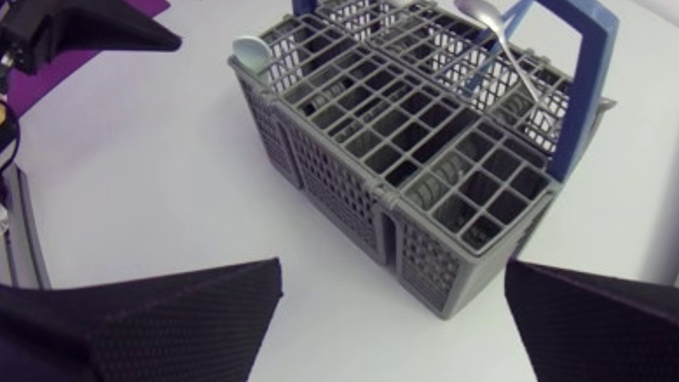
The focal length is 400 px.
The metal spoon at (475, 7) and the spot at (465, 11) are 0.3 in apart.
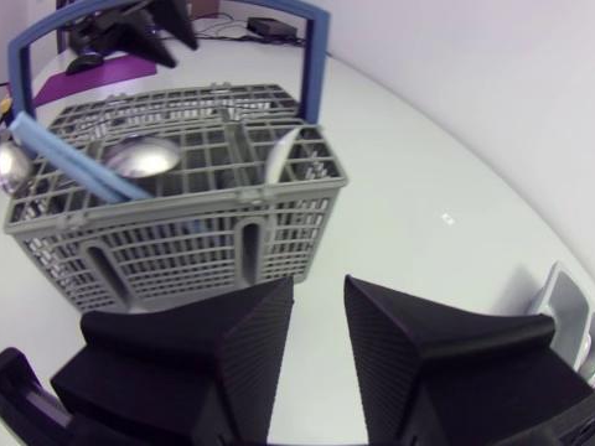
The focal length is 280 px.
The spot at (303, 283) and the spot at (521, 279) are 11.9 in apart.
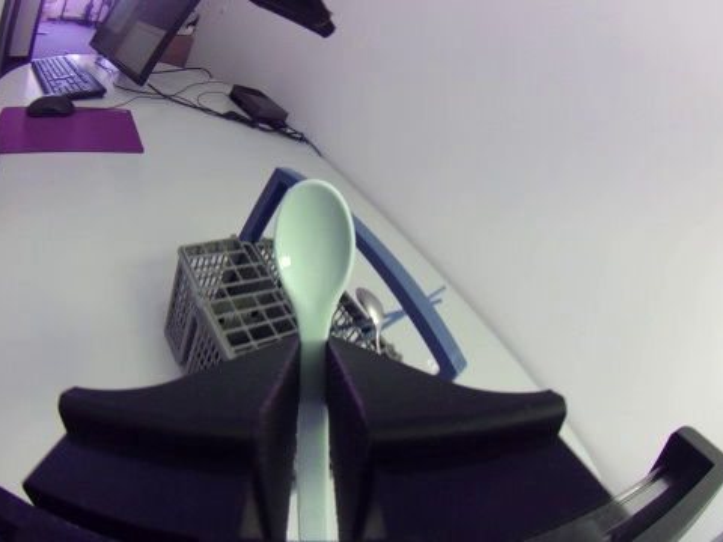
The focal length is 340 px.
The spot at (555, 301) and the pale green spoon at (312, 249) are 27.2 in apart.
